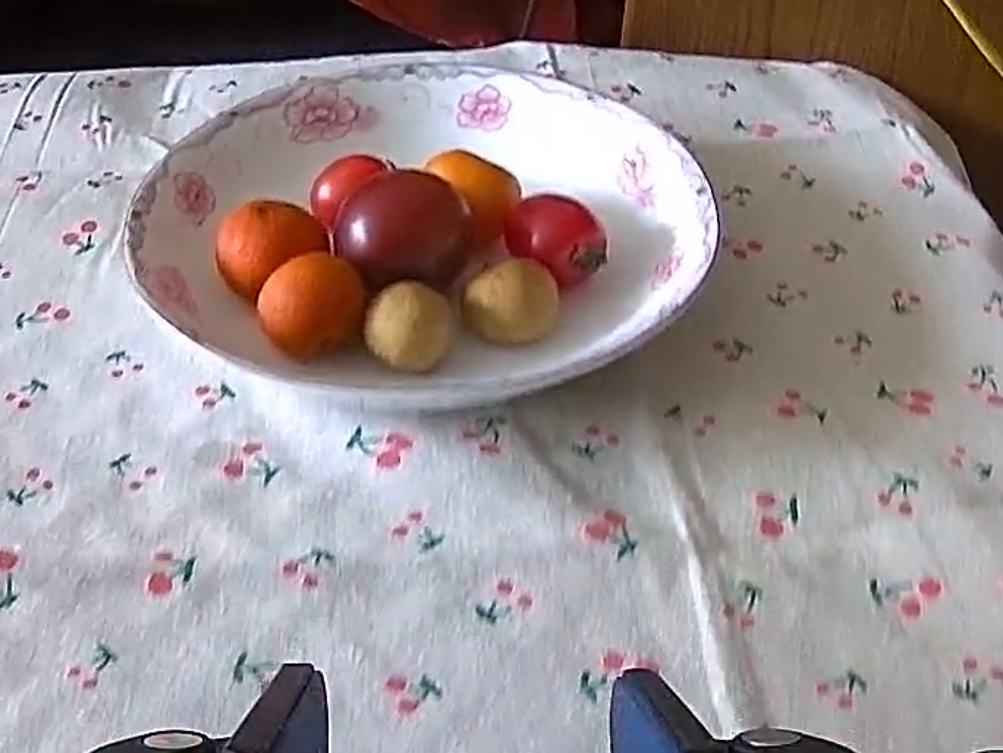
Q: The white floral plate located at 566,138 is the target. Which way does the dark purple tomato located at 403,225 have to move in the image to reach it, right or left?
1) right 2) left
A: 1
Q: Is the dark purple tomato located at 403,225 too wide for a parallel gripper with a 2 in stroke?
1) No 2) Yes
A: 1
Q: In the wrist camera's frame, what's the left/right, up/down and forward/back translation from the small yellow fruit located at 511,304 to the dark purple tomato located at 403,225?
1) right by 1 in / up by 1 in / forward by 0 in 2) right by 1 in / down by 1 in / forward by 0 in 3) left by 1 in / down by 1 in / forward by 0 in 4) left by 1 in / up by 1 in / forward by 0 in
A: 4
